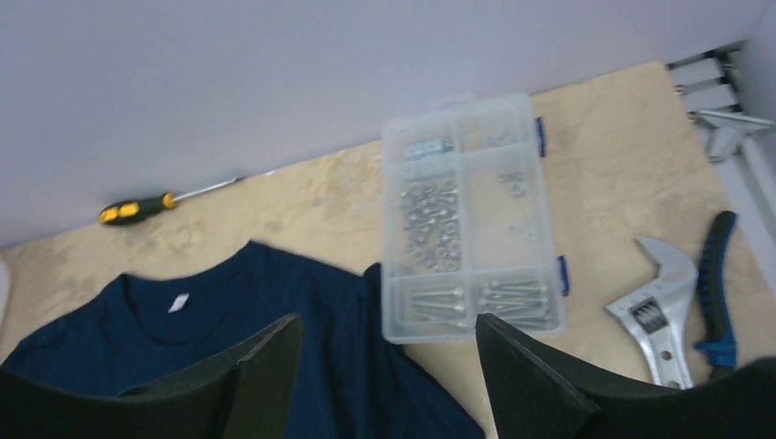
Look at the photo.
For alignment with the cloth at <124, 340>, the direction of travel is left.
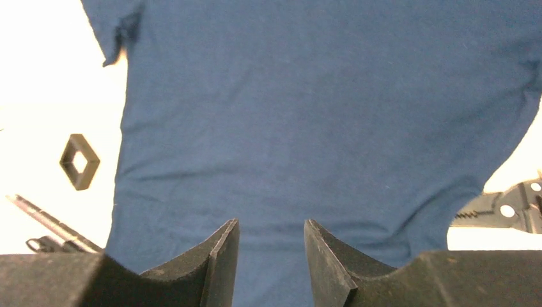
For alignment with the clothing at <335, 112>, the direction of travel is right.
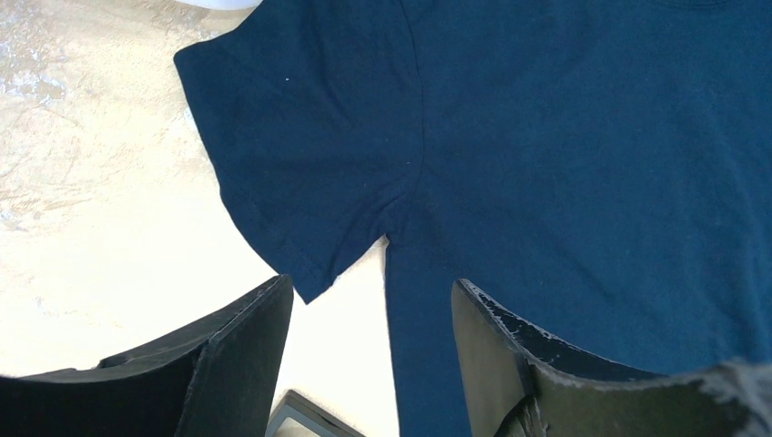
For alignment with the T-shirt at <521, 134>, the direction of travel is right.
